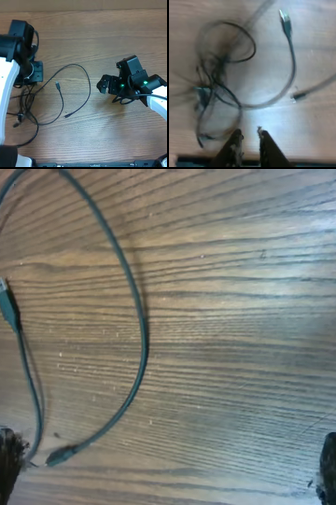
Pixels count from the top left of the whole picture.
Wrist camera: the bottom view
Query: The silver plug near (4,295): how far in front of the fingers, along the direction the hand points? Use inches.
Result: ~7.4 inches
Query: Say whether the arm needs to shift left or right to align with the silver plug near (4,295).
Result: Left
